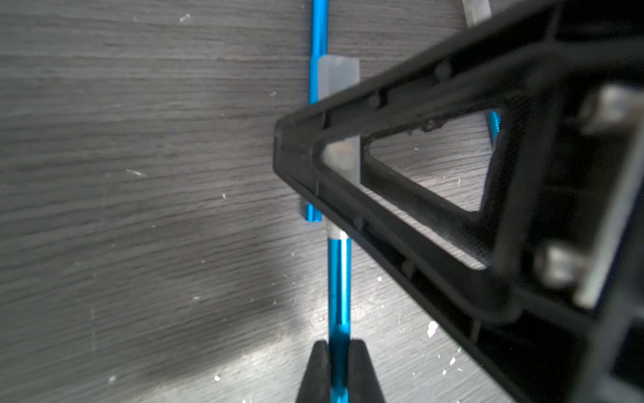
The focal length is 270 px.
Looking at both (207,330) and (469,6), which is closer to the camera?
(207,330)

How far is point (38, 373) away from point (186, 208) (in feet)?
0.216

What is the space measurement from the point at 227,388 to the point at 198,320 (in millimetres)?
31

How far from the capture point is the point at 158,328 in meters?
0.103

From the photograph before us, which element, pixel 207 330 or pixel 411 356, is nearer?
pixel 207 330

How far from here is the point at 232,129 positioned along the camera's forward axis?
11.0cm

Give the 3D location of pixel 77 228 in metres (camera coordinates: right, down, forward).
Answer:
(-0.081, 0.008, 0.093)

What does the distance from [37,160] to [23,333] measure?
0.052 meters

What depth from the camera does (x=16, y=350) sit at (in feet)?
0.291

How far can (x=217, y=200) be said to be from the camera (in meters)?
0.108

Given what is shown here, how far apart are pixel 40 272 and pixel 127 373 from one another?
0.043 m

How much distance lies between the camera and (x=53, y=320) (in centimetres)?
9.2

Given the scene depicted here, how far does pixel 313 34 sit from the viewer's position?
116 mm

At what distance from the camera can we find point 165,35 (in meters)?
0.100

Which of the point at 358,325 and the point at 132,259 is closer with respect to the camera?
the point at 132,259

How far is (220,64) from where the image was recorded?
0.351 ft

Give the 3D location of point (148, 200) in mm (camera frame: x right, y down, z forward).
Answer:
(-63, 0, 100)

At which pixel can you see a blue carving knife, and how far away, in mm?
(338, 292), 89 mm
